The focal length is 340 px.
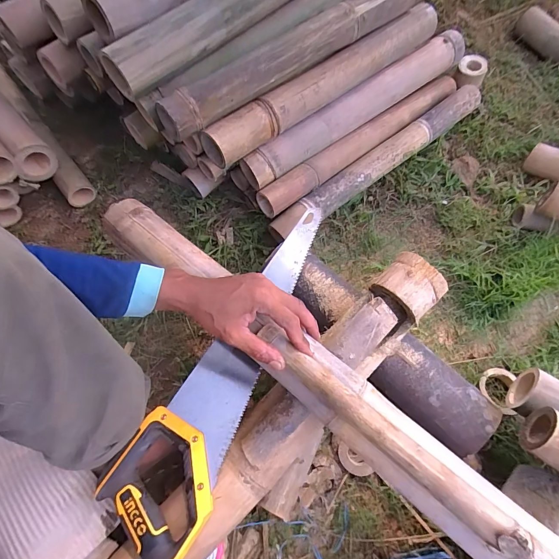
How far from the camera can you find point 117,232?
517mm

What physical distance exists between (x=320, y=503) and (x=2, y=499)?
1.385 feet

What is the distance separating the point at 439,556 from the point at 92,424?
51.0 cm

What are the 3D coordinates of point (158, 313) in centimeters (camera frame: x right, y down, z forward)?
(-23.1, 6.4, 64.9)

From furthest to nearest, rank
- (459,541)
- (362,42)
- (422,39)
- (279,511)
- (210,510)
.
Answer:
(422,39), (362,42), (279,511), (210,510), (459,541)

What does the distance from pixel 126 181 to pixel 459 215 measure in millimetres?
744

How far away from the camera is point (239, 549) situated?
49.7cm

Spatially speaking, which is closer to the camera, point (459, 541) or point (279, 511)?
point (459, 541)

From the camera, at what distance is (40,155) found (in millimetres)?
685

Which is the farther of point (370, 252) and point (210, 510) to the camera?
point (370, 252)

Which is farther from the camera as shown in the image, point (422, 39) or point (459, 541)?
point (422, 39)

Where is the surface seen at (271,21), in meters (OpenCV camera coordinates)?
(-0.015, -0.493, 0.649)

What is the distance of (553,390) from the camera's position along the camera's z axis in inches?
18.11

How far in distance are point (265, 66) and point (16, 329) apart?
1.900ft

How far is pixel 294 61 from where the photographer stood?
625 mm

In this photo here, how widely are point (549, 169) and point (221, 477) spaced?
2.891 feet

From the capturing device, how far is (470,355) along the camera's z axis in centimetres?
61.6

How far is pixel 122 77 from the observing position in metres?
0.528

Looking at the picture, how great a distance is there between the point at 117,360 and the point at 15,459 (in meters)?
0.256

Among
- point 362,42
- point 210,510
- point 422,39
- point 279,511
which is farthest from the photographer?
point 422,39

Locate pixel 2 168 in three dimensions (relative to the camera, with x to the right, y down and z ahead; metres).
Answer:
(-0.504, -0.201, 0.624)

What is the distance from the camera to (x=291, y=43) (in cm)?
61.6

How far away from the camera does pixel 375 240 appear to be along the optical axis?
2.354 feet
